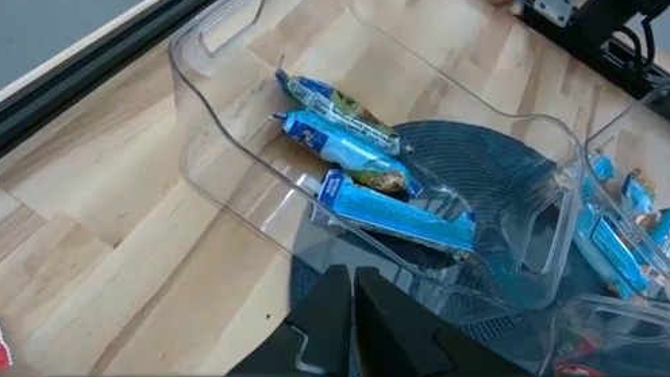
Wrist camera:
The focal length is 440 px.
nearer to lens (the point at x=165, y=116 / the point at x=446, y=202): The point at x=165, y=116
depth to the point at x=230, y=87: 37.1 cm
distance between the point at x=632, y=153 and the point at x=165, y=116: 52.9 cm
camera depth of the point at x=669, y=199: 51.9 cm
depth at the point at x=632, y=153: 54.0 cm
